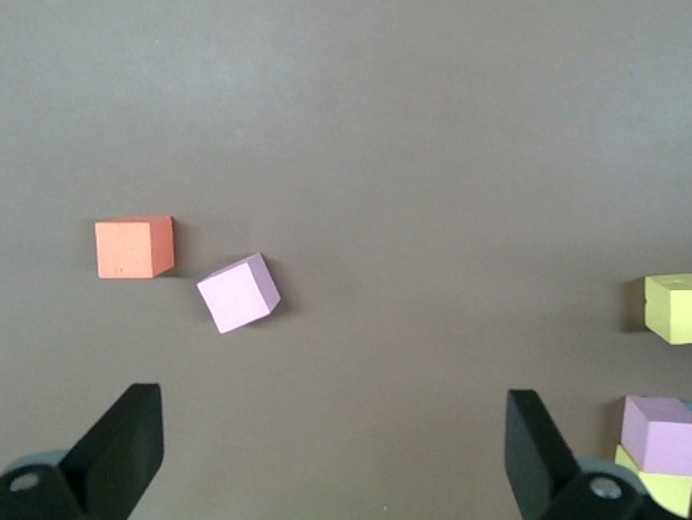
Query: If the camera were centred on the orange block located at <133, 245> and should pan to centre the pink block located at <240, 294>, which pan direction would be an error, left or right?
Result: Left
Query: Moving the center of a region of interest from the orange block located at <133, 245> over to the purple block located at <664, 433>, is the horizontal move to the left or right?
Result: Right
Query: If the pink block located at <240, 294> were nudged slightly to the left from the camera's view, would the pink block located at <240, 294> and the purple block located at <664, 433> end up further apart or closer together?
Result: Further apart
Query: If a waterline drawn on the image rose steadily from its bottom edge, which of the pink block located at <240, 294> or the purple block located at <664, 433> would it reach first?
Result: The purple block
